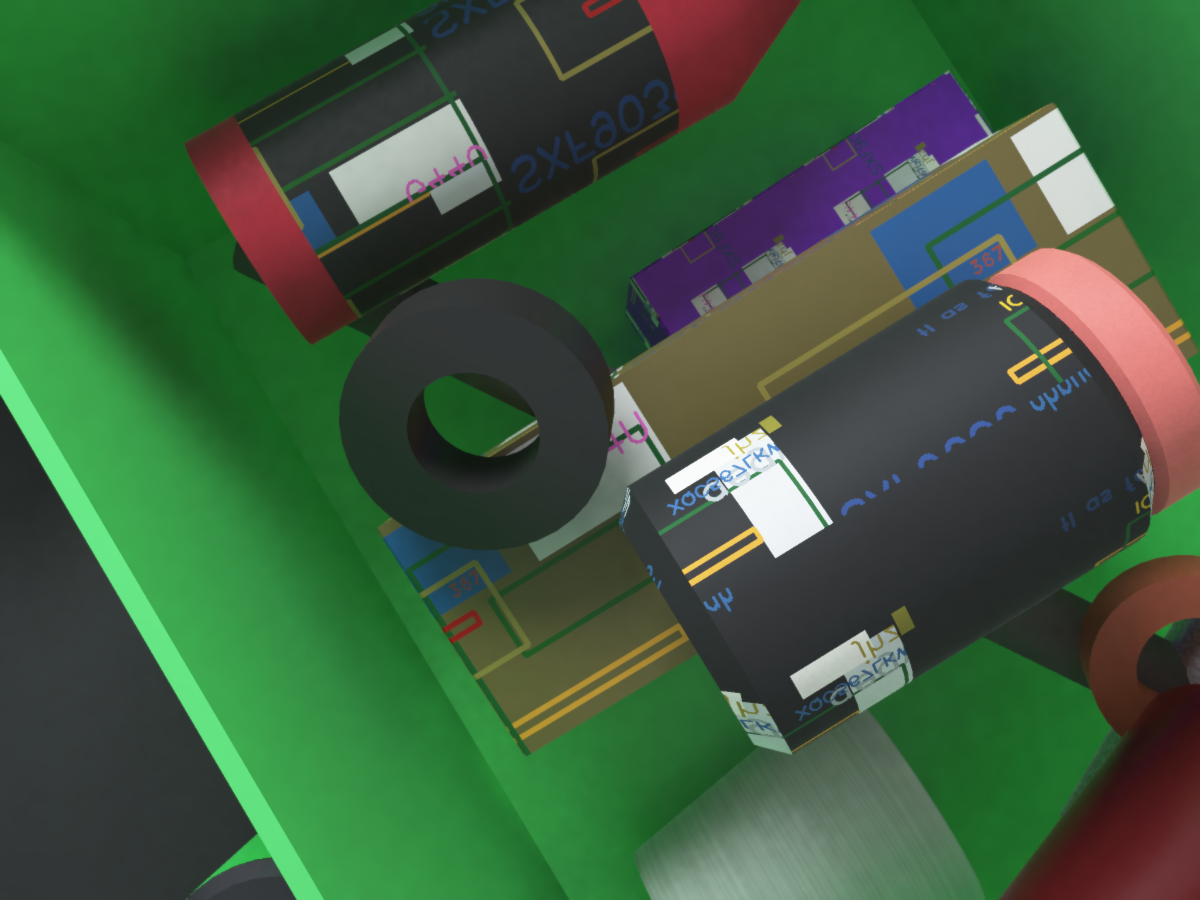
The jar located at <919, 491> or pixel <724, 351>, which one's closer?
the jar located at <919, 491>
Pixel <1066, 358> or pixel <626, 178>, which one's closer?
pixel <1066, 358>
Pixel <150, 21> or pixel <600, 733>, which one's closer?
pixel <150, 21>
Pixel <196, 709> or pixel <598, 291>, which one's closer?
pixel <196, 709>
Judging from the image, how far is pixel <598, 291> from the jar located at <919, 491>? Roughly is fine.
235 millimetres
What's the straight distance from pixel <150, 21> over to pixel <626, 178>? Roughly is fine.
197 millimetres
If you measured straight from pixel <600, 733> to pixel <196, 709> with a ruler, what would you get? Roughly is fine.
234 millimetres
